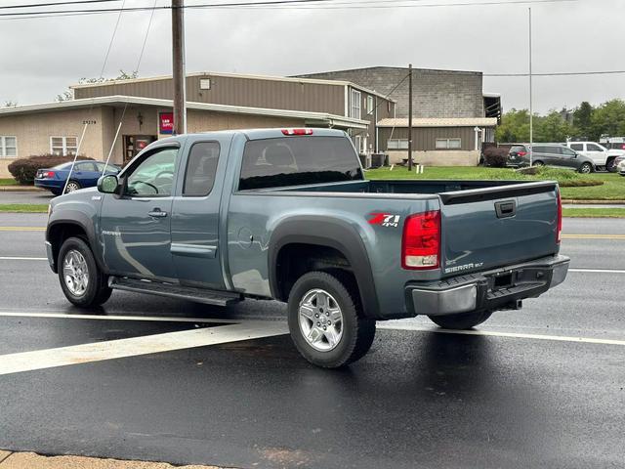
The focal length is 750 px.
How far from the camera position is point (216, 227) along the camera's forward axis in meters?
6.66

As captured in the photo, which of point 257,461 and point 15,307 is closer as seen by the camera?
point 257,461

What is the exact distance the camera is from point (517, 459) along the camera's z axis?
4199 millimetres

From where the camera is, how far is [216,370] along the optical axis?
236 inches

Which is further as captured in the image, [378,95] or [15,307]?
[378,95]

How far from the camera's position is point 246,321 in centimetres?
770

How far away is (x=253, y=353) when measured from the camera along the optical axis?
6520 mm

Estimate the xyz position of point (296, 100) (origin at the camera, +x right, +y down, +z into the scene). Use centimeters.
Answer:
(-100, -831, 4634)

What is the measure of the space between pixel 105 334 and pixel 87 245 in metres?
1.41

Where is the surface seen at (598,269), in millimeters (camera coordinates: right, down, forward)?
(4090, 496, 10727)

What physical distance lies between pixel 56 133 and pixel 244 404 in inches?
1453

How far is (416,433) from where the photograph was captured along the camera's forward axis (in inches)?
182

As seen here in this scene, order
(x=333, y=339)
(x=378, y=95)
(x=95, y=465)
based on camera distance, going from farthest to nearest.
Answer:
(x=378, y=95) > (x=333, y=339) > (x=95, y=465)

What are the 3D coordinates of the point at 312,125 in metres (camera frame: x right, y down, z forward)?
(0.02, -5.53, 38.06)

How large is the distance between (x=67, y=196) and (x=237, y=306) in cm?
231

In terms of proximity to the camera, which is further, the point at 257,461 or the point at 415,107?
the point at 415,107

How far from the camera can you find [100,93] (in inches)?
1971

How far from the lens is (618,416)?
485 centimetres

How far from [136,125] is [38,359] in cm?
3309

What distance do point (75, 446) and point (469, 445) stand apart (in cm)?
234

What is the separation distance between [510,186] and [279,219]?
1.88 metres

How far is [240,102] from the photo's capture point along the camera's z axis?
46969 millimetres

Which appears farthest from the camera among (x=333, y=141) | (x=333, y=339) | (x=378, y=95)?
(x=378, y=95)
